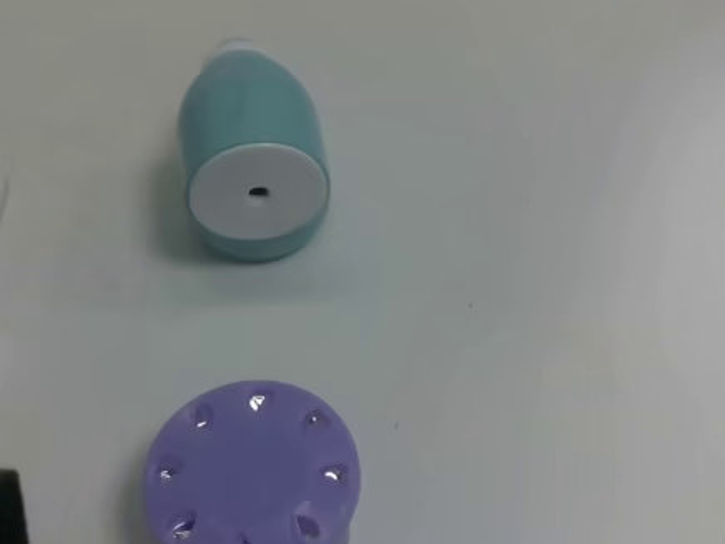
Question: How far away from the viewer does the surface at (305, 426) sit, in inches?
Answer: 14.4 in

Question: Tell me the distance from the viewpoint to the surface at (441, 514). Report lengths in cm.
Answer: 40.4 cm

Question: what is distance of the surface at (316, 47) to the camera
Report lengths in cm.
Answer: 57.5 cm

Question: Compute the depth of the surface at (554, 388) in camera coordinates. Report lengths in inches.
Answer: 17.3 in

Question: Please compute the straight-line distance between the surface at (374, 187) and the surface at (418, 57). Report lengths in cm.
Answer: 10.1 cm

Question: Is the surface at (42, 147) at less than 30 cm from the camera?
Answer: No

